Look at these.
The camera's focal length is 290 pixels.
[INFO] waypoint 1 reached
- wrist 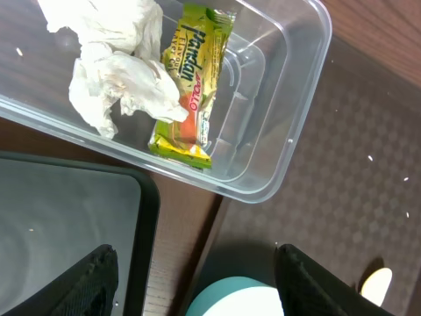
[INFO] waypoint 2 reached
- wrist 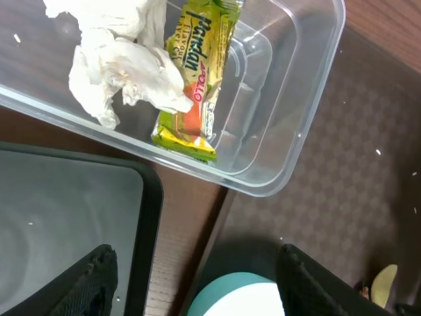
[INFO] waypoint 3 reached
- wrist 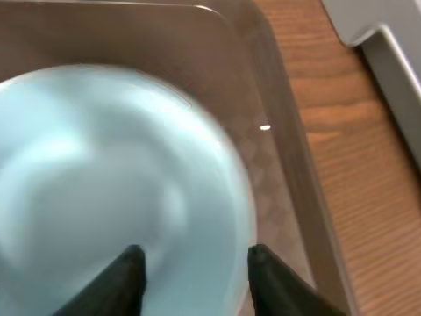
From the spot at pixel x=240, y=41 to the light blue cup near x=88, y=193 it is 14.9 centimetres.
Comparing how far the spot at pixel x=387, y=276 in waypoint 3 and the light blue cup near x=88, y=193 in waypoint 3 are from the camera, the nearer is the light blue cup near x=88, y=193 in waypoint 3.
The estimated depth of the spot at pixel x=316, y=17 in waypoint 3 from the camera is 24.7 centimetres.
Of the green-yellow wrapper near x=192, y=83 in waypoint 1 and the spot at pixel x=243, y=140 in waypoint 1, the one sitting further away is the spot at pixel x=243, y=140 in waypoint 1.
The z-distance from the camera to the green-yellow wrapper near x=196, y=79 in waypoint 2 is 22.7 centimetres.
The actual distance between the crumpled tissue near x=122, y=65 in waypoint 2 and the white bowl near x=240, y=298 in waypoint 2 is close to 19.3 centimetres.
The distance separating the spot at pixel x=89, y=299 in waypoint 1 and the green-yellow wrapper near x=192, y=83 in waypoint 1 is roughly 19.1 centimetres.
